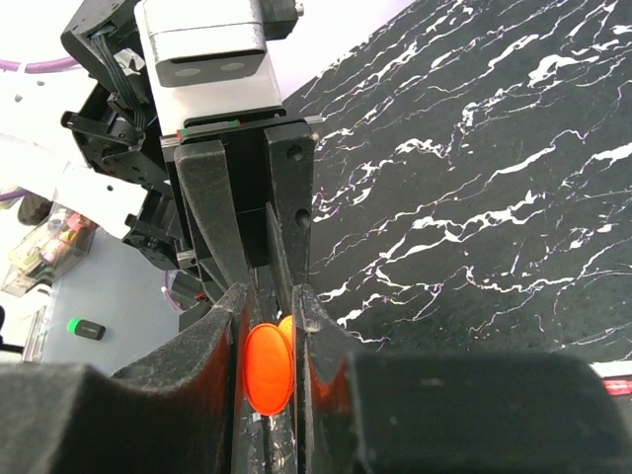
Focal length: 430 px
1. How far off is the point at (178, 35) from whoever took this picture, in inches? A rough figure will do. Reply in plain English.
In this image, the depth of the point at (178, 35) is roughly 6 in.
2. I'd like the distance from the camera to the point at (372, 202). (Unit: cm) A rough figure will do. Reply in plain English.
From where the picture was taken, the point at (372, 202) is about 47 cm away.
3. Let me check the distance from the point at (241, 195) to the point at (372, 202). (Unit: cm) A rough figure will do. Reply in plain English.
The distance from the point at (241, 195) to the point at (372, 202) is 28 cm.
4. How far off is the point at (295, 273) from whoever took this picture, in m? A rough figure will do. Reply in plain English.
From the viewpoint of this photo, the point at (295, 273) is 0.21 m away.
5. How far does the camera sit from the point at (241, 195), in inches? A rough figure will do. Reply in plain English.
The point at (241, 195) appears at a camera distance of 8 in.
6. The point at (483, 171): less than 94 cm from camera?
yes
